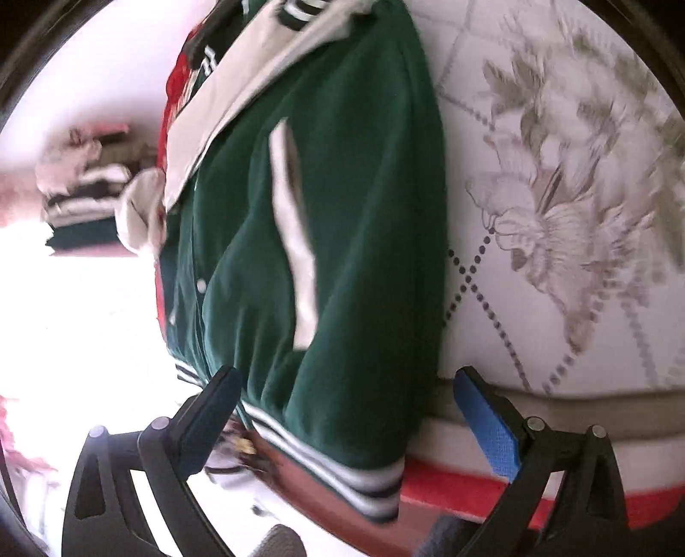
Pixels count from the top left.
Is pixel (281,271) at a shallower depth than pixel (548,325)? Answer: No.
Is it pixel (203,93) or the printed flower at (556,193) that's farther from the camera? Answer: pixel (203,93)
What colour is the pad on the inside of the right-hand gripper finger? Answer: The pad is blue.
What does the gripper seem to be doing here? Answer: It seems to be about to grasp a garment lying on a bed-like surface, perhaps to fold it.
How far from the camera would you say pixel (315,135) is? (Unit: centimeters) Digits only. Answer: 16.0
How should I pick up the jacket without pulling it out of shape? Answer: Grip it gently and lift slowly.
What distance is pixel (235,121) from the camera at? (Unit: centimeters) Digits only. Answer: 24.4
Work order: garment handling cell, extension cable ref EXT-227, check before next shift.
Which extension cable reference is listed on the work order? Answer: The extension cable reference listed is EXT-227.
